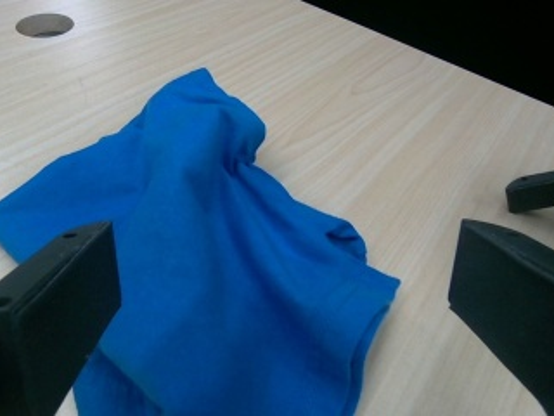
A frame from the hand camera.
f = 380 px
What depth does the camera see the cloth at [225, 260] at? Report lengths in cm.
16.8 centimetres
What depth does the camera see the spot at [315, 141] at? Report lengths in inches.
10.9 inches
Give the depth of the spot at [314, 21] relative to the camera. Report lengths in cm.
41.0 centimetres
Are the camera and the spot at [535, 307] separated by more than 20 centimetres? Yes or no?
no
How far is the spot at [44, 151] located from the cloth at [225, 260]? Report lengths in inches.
6.1 inches
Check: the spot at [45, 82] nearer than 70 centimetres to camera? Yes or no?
yes
